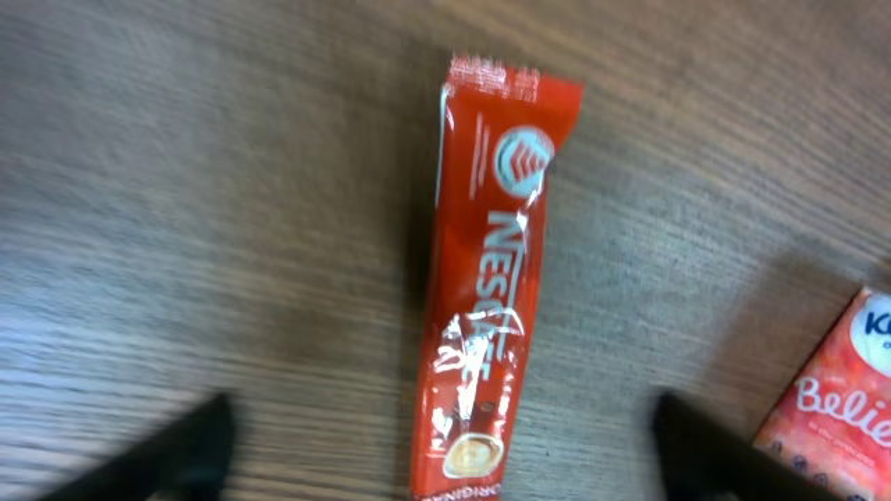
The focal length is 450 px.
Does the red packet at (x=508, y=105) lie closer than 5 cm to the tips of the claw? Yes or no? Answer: No.
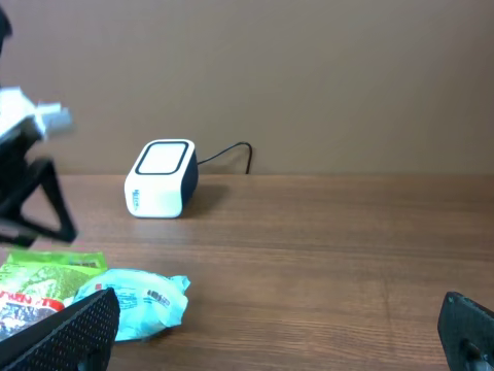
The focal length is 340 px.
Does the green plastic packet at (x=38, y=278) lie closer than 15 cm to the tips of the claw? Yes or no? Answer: No.
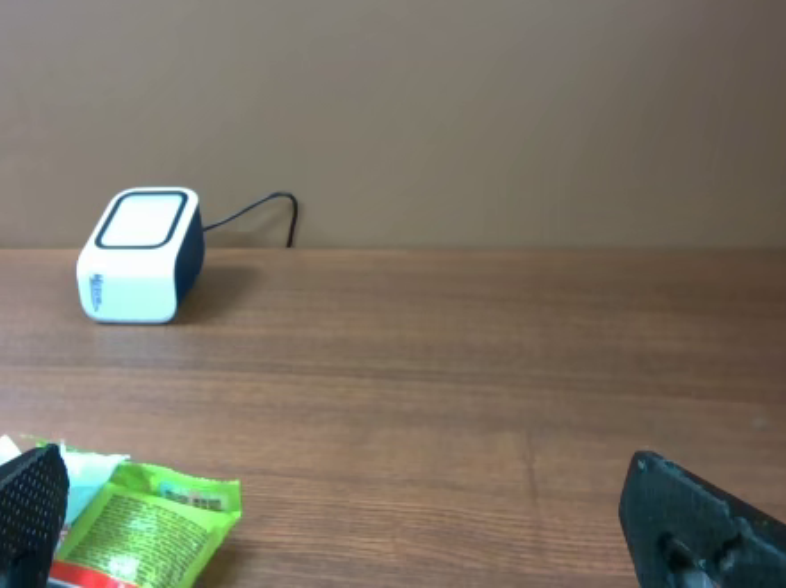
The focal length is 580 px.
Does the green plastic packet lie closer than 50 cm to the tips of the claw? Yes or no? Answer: Yes.
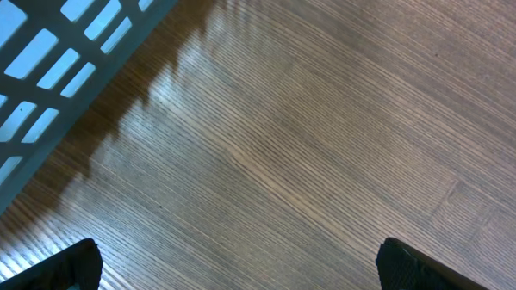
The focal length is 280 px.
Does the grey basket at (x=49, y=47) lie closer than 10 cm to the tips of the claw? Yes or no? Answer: No.
